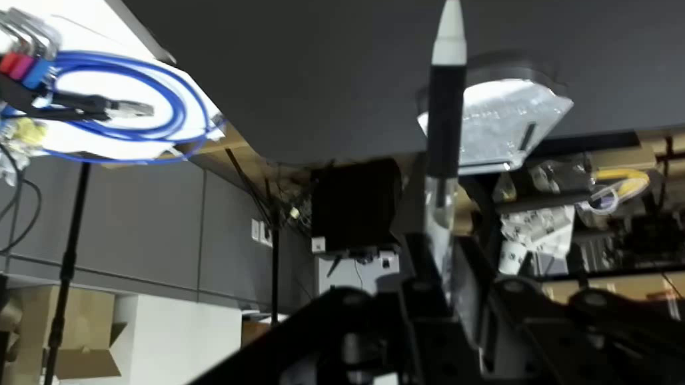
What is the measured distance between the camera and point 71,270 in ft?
5.28

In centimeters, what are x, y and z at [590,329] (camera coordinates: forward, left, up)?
(11.2, -5.8, -3.2)

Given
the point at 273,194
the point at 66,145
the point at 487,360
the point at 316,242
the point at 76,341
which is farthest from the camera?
the point at 273,194

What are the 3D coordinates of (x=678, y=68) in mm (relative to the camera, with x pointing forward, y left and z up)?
(576, -396, 147)

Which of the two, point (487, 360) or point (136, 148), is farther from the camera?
point (136, 148)

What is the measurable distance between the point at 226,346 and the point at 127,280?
79.1 cm

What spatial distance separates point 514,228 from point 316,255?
1425 millimetres

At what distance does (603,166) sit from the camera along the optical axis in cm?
159.8

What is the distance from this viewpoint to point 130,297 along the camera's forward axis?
2.03 m

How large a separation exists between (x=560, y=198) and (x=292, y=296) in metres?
2.05

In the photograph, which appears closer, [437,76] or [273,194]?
[437,76]

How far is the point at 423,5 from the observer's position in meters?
0.47

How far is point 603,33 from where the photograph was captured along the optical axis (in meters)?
0.52

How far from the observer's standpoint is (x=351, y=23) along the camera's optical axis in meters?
0.49

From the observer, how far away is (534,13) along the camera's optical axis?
0.48 metres

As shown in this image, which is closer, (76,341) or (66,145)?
(66,145)

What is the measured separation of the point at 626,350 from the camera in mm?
109

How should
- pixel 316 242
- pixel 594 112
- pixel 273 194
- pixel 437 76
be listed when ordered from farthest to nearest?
1. pixel 273 194
2. pixel 316 242
3. pixel 594 112
4. pixel 437 76

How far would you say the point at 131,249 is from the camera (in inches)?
77.53

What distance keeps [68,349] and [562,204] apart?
1769mm

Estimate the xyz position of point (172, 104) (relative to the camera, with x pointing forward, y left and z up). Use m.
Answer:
(0.673, 0.229, 0.118)

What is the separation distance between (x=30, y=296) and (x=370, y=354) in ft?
6.15

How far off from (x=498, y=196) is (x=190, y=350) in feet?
5.14
